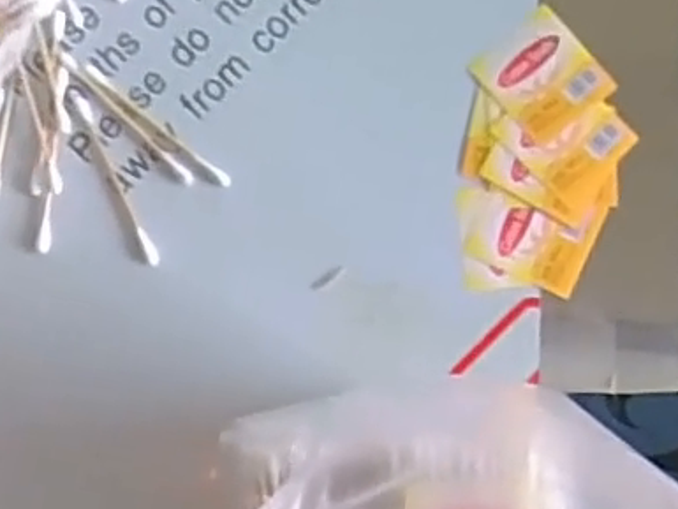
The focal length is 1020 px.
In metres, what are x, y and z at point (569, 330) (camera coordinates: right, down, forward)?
(0.088, 0.030, 0.395)

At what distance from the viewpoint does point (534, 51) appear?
413 mm

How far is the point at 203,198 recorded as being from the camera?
40.2 centimetres

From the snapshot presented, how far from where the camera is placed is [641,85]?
16.30 inches

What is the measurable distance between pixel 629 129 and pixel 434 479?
6.86 inches

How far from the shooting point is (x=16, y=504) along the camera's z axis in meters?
0.379

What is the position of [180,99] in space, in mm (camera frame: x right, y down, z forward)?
(-63, -59, 410)

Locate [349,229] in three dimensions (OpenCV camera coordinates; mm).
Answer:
(3, -8, 402)

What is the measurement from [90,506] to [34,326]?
0.072 m

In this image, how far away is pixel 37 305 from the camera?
0.392 m

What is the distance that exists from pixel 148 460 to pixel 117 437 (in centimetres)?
1.5

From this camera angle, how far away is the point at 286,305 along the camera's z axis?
1.293 ft

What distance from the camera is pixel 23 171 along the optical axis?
40.1 centimetres

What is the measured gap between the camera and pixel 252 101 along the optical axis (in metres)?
0.411

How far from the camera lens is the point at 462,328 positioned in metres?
0.395

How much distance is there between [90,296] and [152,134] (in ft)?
0.223

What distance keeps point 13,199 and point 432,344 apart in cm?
17.1

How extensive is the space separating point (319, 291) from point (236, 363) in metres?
0.042
